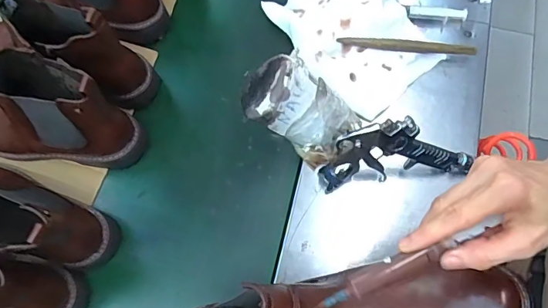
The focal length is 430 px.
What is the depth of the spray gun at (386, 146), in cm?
52.5
